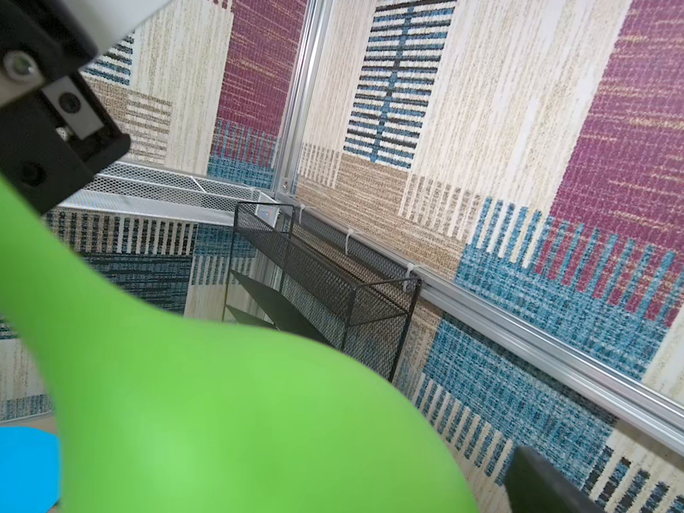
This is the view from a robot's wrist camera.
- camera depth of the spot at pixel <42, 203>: 12.0 cm.
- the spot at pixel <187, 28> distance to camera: 57.5 cm.
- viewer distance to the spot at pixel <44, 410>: 61.7 cm.
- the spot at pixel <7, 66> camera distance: 9.7 cm.
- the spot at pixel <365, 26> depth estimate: 61.2 cm.
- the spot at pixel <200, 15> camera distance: 58.1 cm.
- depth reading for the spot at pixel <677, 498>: 32.7 cm.
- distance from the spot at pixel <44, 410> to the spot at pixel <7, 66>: 74.7 cm.
